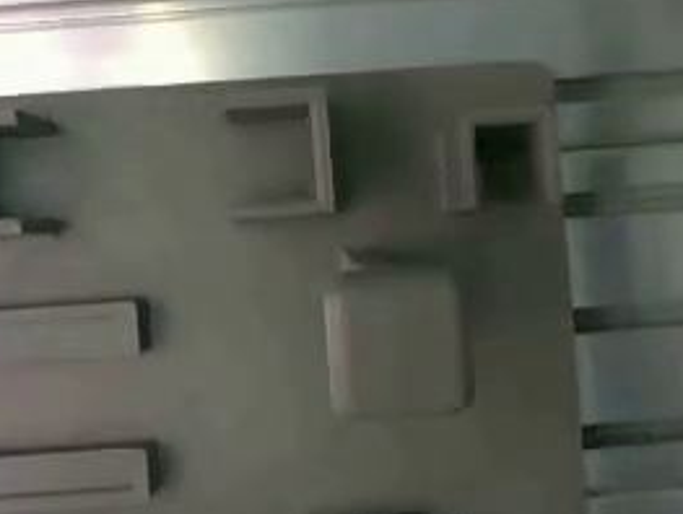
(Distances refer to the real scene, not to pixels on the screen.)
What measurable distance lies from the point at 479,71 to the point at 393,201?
53 mm

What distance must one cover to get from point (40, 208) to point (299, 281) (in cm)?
9.0

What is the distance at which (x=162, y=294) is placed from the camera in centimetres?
34.5

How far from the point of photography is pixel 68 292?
34.4 centimetres

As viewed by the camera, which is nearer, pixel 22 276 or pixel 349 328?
pixel 349 328

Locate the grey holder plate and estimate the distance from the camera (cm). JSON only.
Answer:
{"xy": [193, 419], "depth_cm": 34.7}

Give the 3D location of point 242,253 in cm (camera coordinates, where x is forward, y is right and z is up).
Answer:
(34.4, -3.3, 0.2)

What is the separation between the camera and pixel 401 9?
35.0cm

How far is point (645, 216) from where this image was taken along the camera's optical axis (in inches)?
13.97

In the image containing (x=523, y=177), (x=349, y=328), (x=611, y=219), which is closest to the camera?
(x=349, y=328)

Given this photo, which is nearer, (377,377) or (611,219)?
(377,377)

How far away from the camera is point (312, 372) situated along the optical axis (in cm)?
34.7

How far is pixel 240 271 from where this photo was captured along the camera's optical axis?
345 mm

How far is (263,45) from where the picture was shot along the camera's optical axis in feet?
1.147

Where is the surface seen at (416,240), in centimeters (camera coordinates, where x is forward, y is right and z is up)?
(34.7, 2.5, 0.6)

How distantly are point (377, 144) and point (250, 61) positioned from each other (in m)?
0.052

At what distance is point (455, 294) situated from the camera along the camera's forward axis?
210 millimetres

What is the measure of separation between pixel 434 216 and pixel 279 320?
0.062 meters
